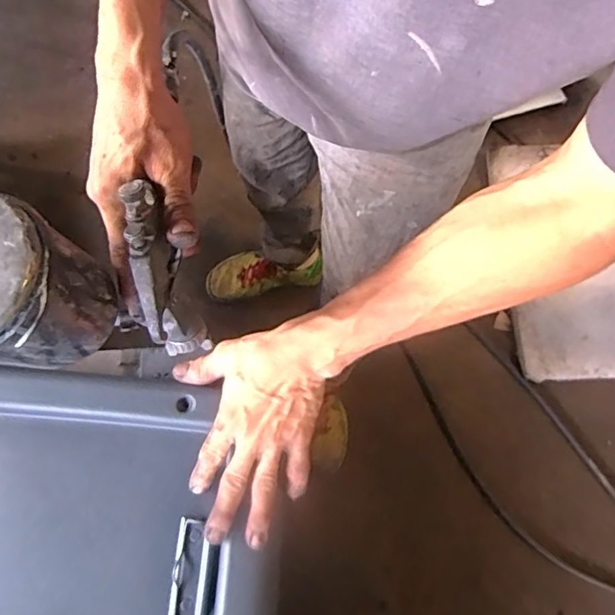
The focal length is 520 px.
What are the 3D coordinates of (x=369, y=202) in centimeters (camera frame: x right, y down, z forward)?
(7.3, -12.7, 60.8)

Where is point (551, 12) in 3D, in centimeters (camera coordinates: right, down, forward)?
(10.6, -12.9, 21.9)

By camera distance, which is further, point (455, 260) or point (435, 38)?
point (455, 260)

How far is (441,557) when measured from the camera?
112.8 centimetres

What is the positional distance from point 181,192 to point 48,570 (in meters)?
0.347

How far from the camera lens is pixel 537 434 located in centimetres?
122.5

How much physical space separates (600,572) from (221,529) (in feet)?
3.395

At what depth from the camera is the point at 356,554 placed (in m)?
1.105

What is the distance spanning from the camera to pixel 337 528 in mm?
1118

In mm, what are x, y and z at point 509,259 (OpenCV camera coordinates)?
(120, -30, 314)

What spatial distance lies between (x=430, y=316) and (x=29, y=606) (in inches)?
15.52

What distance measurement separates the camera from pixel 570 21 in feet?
0.719

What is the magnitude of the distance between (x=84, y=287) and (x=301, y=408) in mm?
209

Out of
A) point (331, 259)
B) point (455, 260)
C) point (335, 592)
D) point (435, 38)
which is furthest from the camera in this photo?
point (335, 592)

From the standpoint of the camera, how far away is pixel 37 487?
1.506 ft

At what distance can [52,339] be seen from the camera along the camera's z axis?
0.262 meters

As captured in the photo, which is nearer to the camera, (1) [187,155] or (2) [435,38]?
(2) [435,38]

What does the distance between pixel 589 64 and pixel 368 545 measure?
3.468ft

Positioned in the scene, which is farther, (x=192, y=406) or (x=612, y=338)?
(x=612, y=338)

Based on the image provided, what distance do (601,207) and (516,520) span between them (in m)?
1.063

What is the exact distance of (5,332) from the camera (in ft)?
0.740

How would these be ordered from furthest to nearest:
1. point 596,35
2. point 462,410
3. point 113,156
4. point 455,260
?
point 462,410 → point 455,260 → point 113,156 → point 596,35

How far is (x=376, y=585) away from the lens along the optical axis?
43.05 inches
